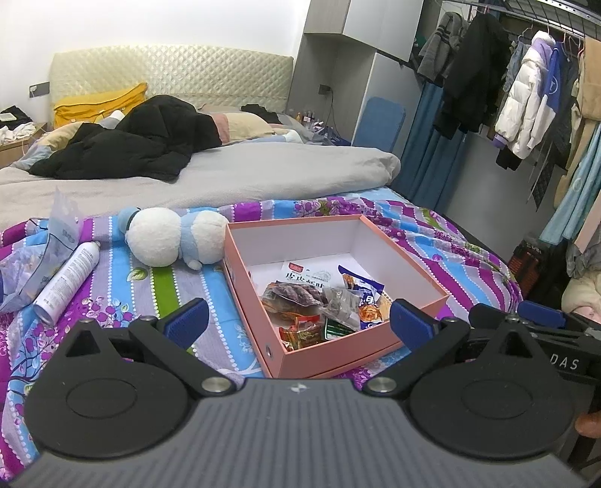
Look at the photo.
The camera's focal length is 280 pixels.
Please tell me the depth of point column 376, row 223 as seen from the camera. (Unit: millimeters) approx. 885 mm
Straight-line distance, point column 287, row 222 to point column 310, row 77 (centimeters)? approx. 200.9 cm
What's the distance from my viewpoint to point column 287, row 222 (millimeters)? approx. 602 mm
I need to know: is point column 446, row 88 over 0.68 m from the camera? yes
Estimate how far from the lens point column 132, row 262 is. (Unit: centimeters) approx. 53.9 cm
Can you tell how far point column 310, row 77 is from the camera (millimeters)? approx. 2119 mm
